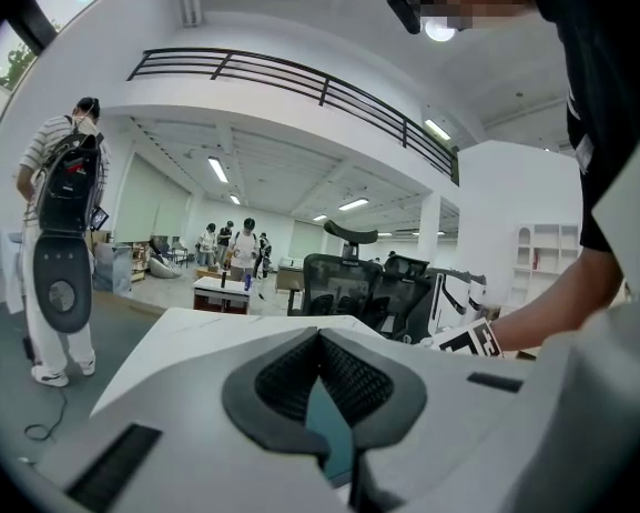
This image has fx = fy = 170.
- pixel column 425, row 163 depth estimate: 2.29 meters.
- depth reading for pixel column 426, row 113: 2.99 meters.
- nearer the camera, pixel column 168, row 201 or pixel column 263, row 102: Pixel column 263, row 102.
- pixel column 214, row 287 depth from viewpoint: 1.58 meters.
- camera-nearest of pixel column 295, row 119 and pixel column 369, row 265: Pixel column 369, row 265.
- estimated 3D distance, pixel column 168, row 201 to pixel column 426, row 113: 7.07 meters.
